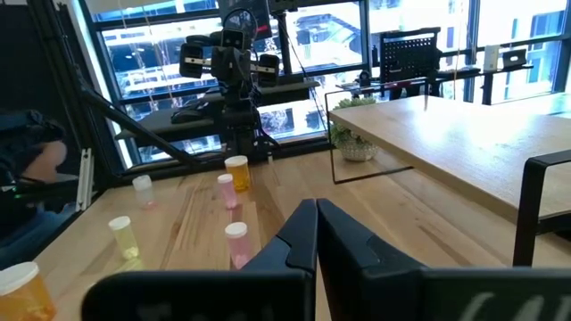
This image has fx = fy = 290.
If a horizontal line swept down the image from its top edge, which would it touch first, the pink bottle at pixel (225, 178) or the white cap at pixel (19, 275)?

the pink bottle

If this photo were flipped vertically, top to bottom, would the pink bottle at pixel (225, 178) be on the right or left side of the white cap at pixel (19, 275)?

right

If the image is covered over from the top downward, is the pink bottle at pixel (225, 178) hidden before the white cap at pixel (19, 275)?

yes

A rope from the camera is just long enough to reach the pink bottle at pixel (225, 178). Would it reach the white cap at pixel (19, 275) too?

yes

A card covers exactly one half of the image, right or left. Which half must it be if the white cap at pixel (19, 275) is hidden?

left

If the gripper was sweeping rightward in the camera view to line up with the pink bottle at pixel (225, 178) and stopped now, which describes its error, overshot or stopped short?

overshot

